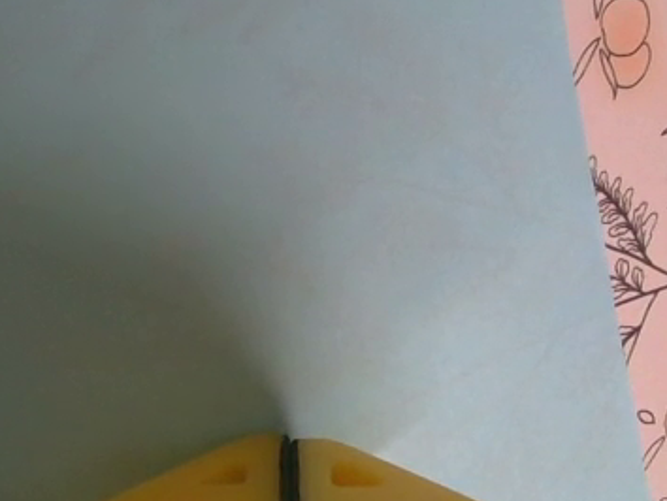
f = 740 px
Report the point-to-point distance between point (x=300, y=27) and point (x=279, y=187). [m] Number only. 0.019
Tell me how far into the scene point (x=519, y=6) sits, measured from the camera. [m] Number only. 0.097
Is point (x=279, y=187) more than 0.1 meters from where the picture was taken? no
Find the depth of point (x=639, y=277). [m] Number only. 0.120
